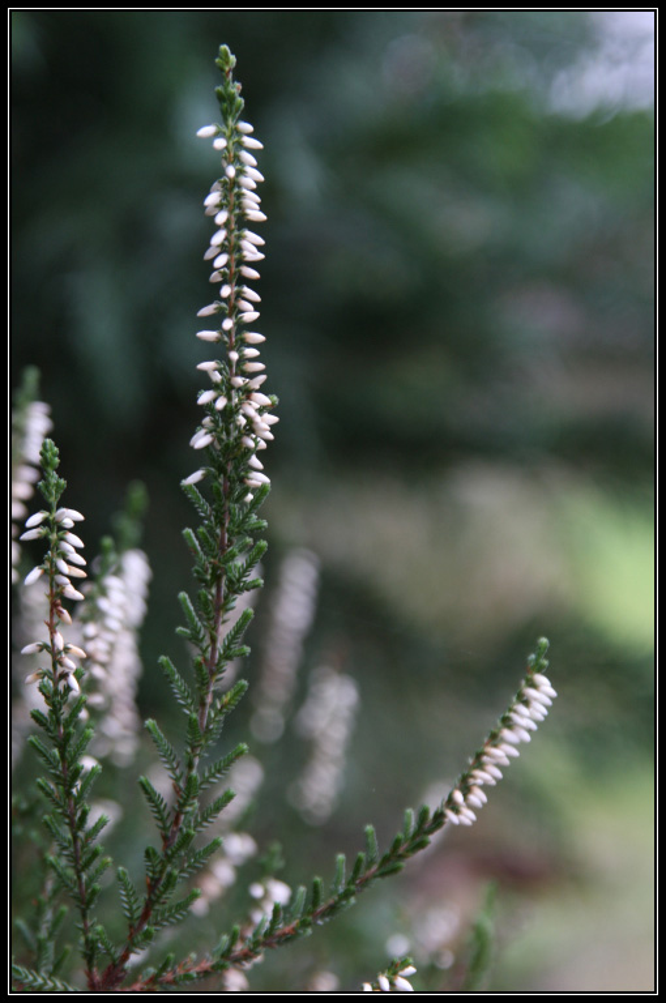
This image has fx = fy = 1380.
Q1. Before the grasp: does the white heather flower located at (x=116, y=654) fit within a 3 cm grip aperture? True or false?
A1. True.

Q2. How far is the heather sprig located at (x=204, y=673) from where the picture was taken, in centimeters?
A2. Looks like 21.4 cm.

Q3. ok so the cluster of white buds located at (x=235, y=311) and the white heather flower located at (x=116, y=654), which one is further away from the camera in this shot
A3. I'd go with the white heather flower.

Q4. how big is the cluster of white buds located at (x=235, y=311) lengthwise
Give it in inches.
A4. 2.3 in end to end.

